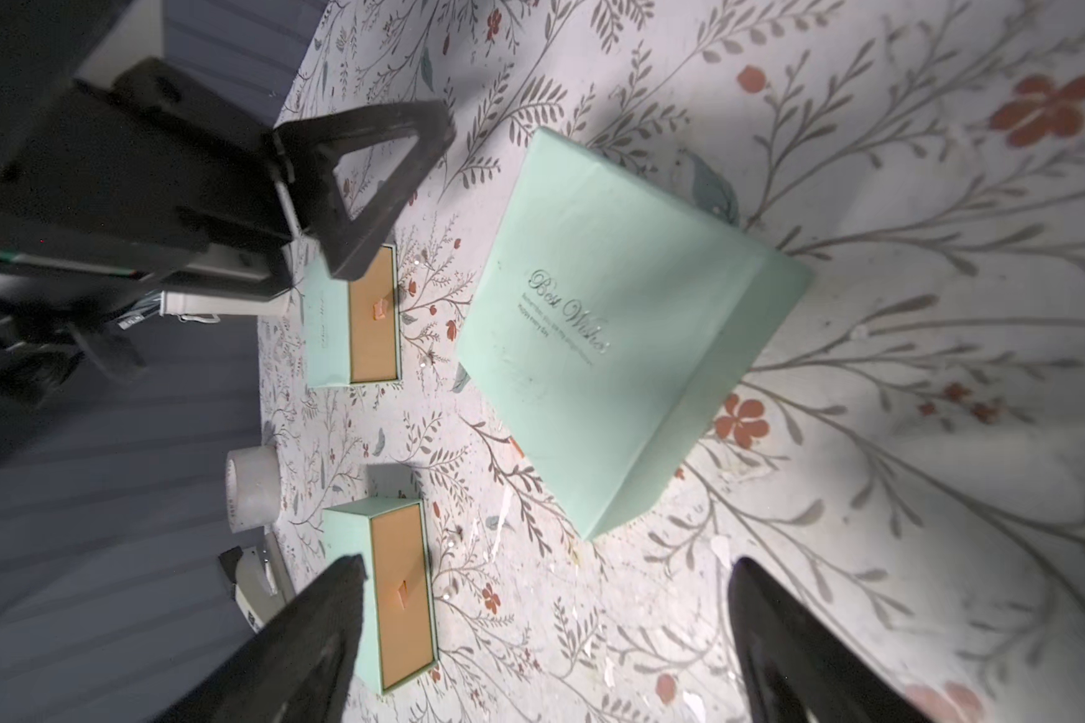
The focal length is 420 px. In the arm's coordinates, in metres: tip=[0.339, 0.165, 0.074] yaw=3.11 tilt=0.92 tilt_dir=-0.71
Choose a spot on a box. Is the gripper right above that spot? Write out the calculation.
Box: pixel (631, 301)
Spot straight below the gripper: (692, 512)
Gap right in the picture ≈ 0.003 m
Gap up in the picture ≈ 0.063 m
Picture right, in the arm's axes = (cos(yaw), sin(yaw)) = (cos(3.11), sin(3.11)) = (-1.000, 0.032)
Picture up, in the arm's axes = (-sin(yaw), cos(yaw)) = (-0.032, -1.000)
Move = gap right * picture right + gap up * picture up = 0.003 * (-1.000, 0.032) + 0.063 * (-0.032, -1.000) = (-0.005, -0.063) m
Target = tip + move = (0.339, 0.165) + (-0.005, -0.063) = (0.334, 0.102) m
Length of the move = sqrt((-0.005)^2 + (-0.063)^2) = 0.063 m
Lined up (within 0.02 m)? 0.063 >= 0.02, so no
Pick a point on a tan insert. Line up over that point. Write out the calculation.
Tan insert: pixel (399, 553)
Spot straight below the gripper: (692, 512)
Gap right in the picture ≈ -0.182 m
Gap up in the picture ≈ -0.061 m
Picture right, in the arm's axes = (cos(yaw), sin(yaw)) = (cos(3.11), sin(3.11)) = (-1.000, 0.032)
Picture up, in the arm's axes = (-sin(yaw), cos(yaw)) = (-0.032, -1.000)
Move = gap right * picture right + gap up * picture up = -0.182 * (-1.000, 0.032) + (-0.061) * (-0.032, -1.000) = (0.184, 0.055) m
Target = tip + move = (0.339, 0.165) + (0.184, 0.055) = (0.523, 0.220) m
Length of the move = sqrt(0.184^2 + 0.055^2) = 0.192 m
Lined up before moving (within 0.02 m)? 0.192 >= 0.02, so no
